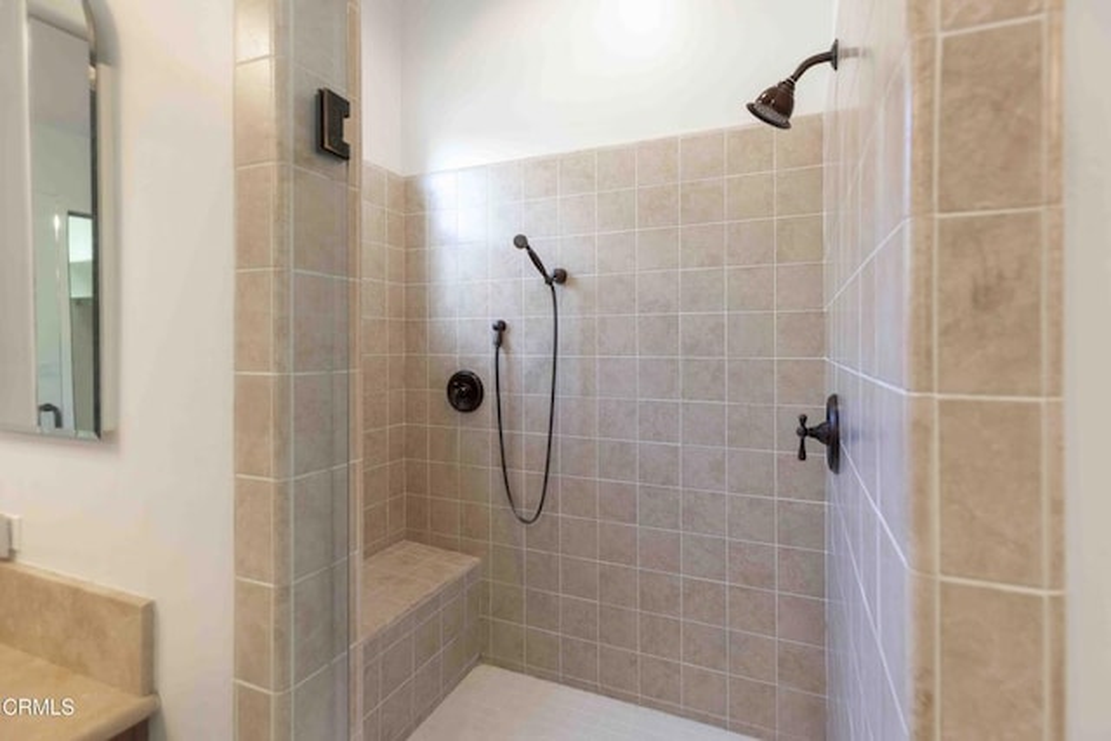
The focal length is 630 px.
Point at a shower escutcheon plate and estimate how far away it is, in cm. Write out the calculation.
Position in the image: (823, 434)
Opposite edges: (830, 469), (832, 394)
Size in the image = √((832 - 830)² + (469 - 394)²) = 75 px
Physical size ≈ 16.3 cm
Depth = focal length · physical size / size in the image = 630 · 16.3 / 75 = 136.9 cm
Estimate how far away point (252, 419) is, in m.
0.974
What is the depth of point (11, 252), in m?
1.269
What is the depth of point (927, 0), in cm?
64.1
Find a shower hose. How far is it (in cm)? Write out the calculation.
Position in the image: (551, 419)
Opposite edges: (521, 521), (549, 283)
Size in the image = √((549 - 521)² + (521 - 283)²) = 240 px
Physical size ≈ 87.1 cm
Depth = focal length · physical size / size in the image = 630 · 87.1 / 240 = 228.6 cm
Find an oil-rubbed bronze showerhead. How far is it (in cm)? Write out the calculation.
Position in the image: (785, 94)
Opposite edges: (761, 120), (835, 44)
Size in the image = √((835 - 761)² + (120 - 44)²) = 106 px
Physical size ≈ 24.2 cm
Depth = focal length · physical size / size in the image = 630 · 24.2 / 106 = 143.8 cm
